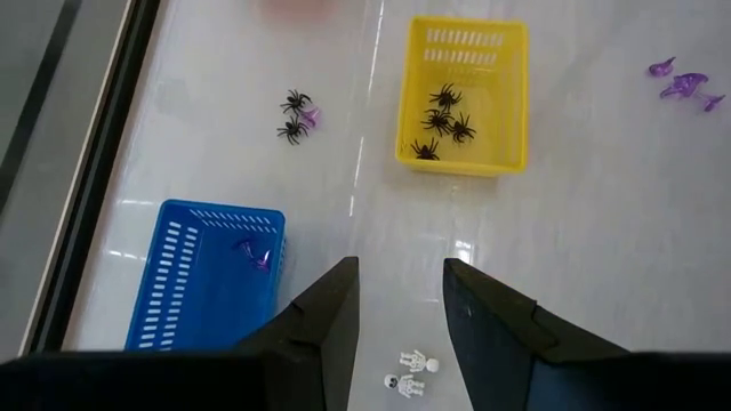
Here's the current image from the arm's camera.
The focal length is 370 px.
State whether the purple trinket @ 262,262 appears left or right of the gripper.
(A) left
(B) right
(A) left
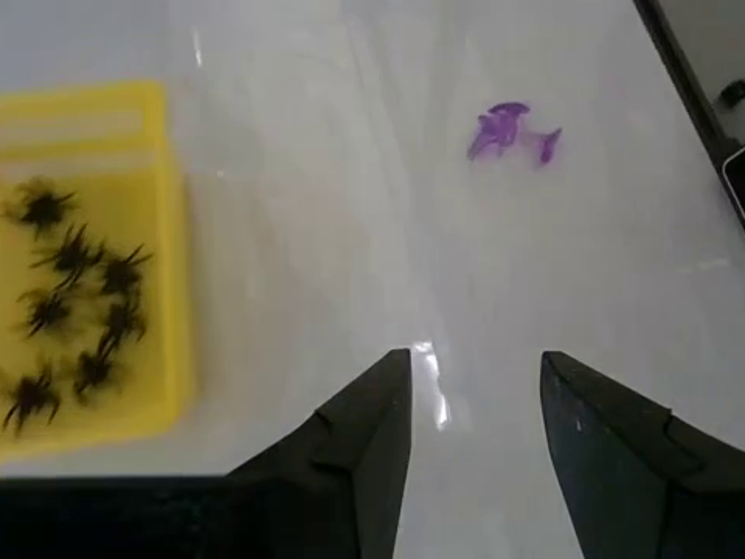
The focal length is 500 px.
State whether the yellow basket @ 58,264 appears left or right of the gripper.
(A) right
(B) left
(B) left
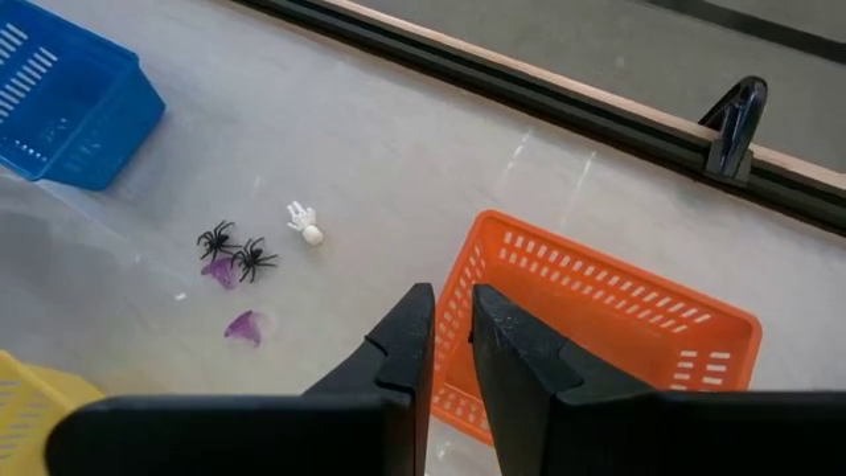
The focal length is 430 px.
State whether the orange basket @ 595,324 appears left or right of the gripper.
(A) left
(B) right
(B) right
